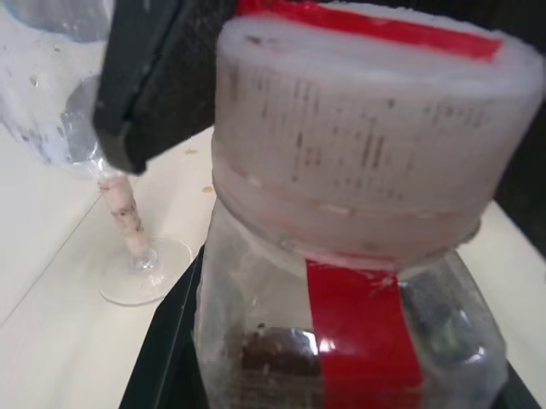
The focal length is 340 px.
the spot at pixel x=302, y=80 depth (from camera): 6cm.
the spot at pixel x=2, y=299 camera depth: 27cm.
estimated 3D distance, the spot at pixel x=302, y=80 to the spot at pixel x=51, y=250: 34cm.
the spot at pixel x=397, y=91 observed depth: 6cm.
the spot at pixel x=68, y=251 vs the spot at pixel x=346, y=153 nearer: The spot at pixel x=346, y=153.
